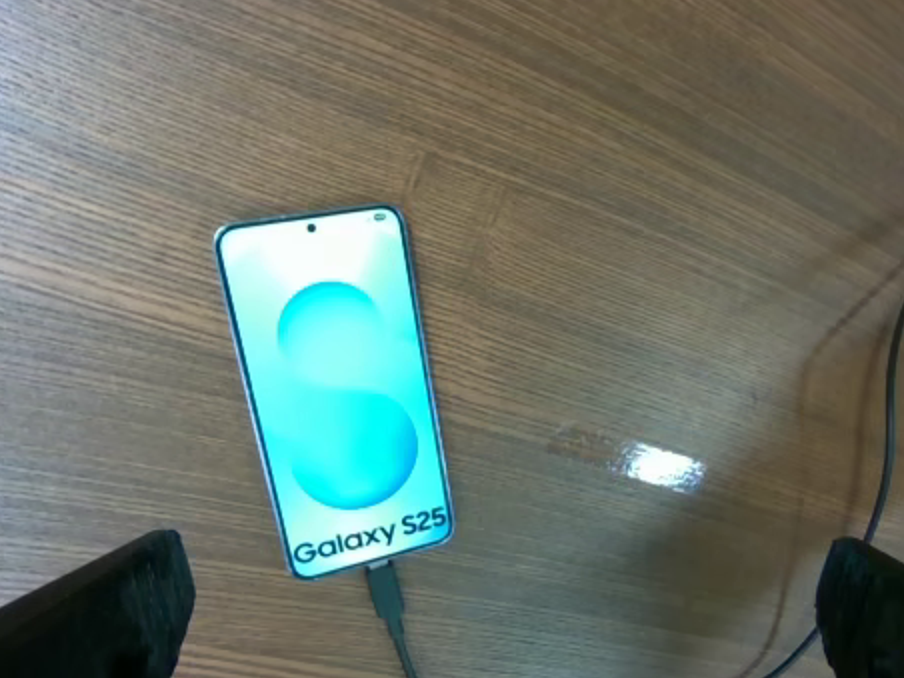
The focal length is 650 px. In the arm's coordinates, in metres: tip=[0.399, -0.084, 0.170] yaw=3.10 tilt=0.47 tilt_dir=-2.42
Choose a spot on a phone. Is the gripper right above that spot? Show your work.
Phone: at (319, 267)
Spot straight below the gripper: (362, 364)
Error right in the image: about -0.016 m
Error up in the image: about 0.038 m
Image right, in the arm's axes = (cos(yaw), sin(yaw)) = (cos(3.10), sin(3.10)) = (-0.999, 0.042)
Image up, in the arm's axes = (-sin(yaw), cos(yaw)) = (-0.042, -0.999)
Move = error right * image right + error up * image up = -0.016 * (-0.999, 0.042) + 0.038 * (-0.042, -0.999) = (0.014, -0.039) m
New position = tip + move = (0.399, -0.084) + (0.014, -0.039) = (0.413, -0.123) m
Distance to move = sqrt(0.014^2 + (-0.039)^2) = 0.041 m
Lined up (within 0.02 m)? 0.041 >= 0.02, so no
